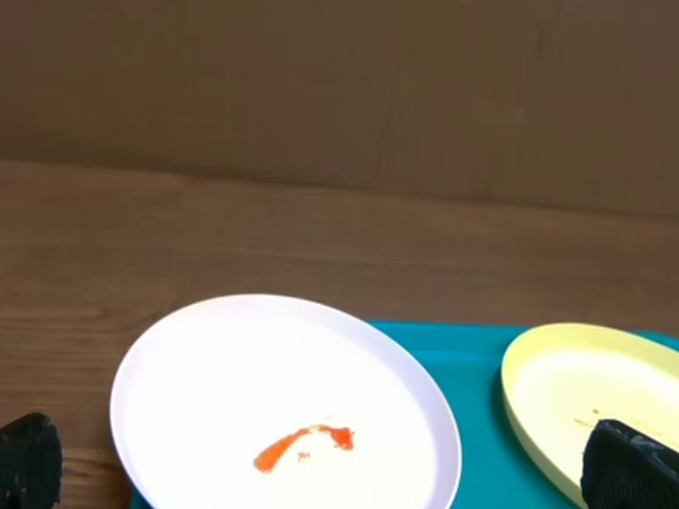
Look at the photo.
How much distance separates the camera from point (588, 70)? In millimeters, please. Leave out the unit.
589
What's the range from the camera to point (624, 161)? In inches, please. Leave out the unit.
25.7
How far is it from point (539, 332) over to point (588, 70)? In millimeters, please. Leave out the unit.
342
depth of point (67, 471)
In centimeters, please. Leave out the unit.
26.5
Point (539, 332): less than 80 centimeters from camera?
Yes
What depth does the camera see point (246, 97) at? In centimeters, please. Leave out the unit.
56.1
